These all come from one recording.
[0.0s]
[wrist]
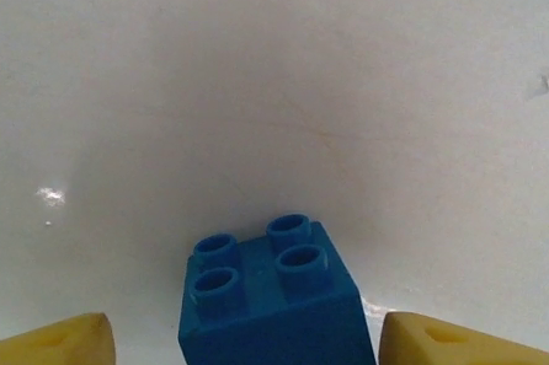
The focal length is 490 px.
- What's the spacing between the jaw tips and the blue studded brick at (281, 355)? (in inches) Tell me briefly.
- approx 0.5 in
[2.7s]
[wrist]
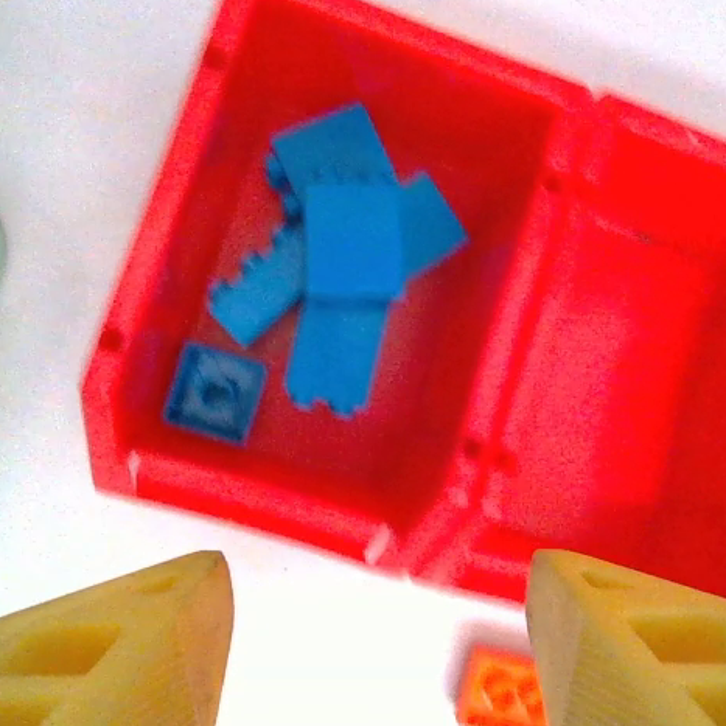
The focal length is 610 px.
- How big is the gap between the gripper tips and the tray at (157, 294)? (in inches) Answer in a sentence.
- The fingertips are 5.1 in from the tray at (157, 294).
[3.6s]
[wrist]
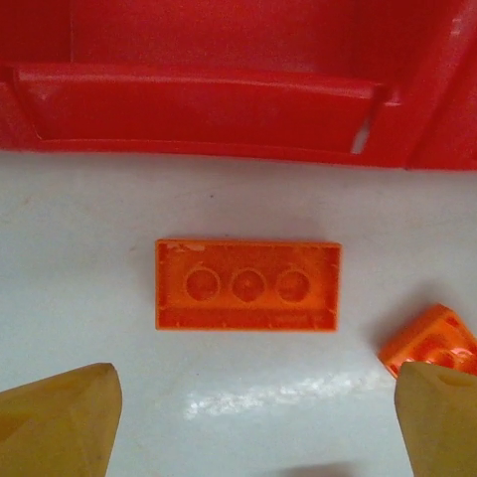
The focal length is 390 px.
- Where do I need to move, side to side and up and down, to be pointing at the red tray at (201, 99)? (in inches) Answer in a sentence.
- The offset is 0.6 in left and 2.4 in up.
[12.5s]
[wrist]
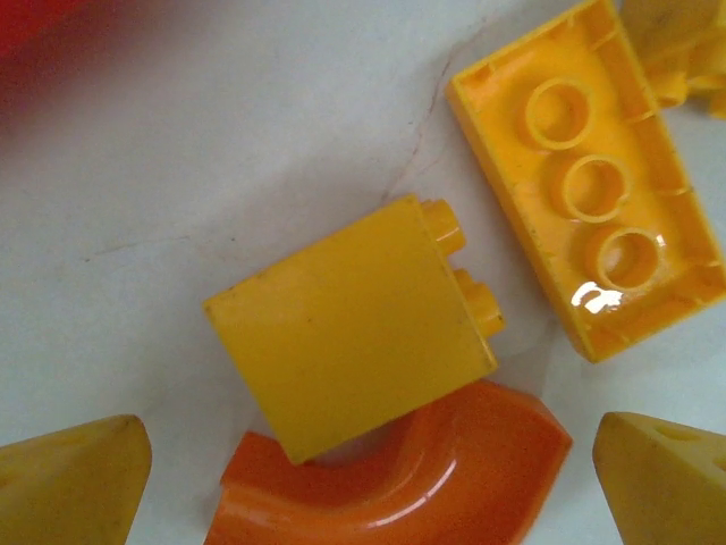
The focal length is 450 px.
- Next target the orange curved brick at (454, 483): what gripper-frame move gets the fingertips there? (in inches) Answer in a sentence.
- The orange curved brick at (454, 483) is 0.7 in right, 0.5 in down and 0.0 in back.
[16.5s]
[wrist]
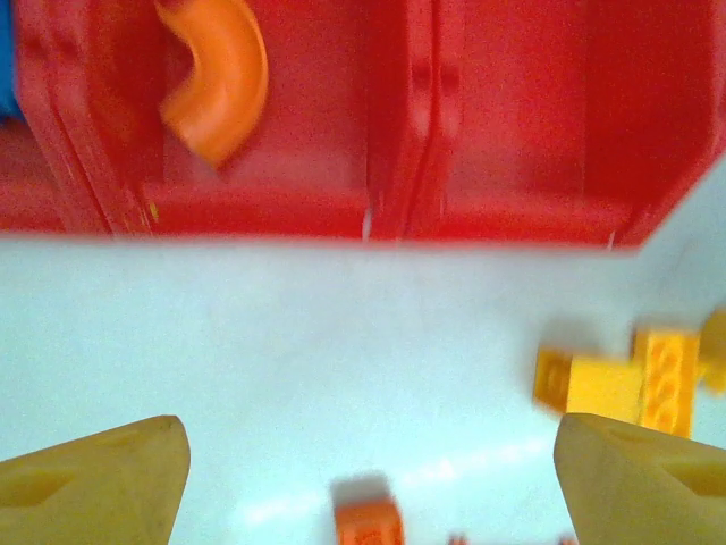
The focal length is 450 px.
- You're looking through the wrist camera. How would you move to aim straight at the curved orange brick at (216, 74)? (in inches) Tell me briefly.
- Roughly 2.6 in left and 2.6 in up.
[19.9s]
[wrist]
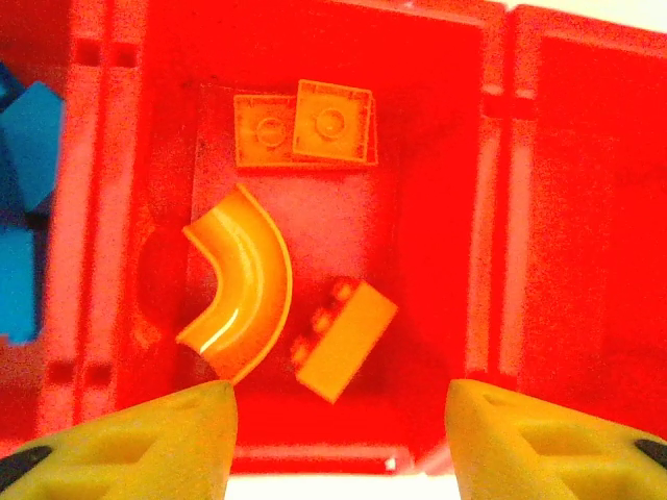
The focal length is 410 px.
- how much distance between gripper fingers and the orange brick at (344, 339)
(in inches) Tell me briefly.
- Close to 2.9 in.
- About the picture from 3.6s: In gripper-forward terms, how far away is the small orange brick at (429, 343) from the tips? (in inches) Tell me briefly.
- The small orange brick at (429, 343): 1.8 in.
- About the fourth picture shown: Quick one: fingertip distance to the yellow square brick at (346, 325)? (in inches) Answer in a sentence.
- It measures 1.4 in.
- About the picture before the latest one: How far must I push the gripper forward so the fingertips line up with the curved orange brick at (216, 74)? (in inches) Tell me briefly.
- Estimated 5.4 in.
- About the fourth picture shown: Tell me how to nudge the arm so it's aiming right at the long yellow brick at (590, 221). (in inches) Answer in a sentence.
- Correction is 1.7 in right and 1.7 in up.
